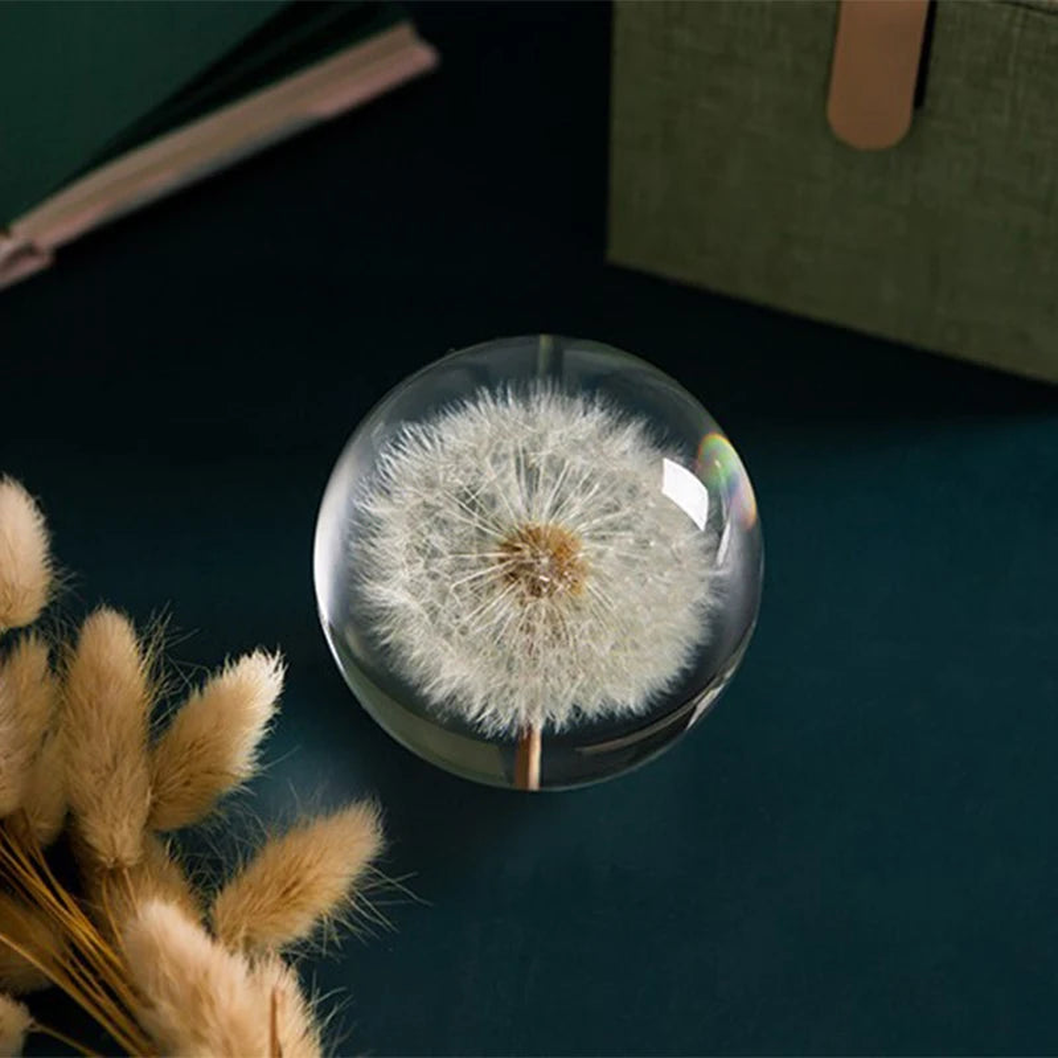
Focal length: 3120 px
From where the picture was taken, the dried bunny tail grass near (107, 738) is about 50.9cm away.
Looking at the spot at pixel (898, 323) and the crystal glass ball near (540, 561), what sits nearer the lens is the crystal glass ball near (540, 561).
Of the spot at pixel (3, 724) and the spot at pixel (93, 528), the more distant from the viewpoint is the spot at pixel (93, 528).
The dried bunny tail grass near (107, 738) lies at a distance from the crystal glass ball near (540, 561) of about 7.6cm.
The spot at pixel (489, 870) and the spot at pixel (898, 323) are 14.8cm apart.
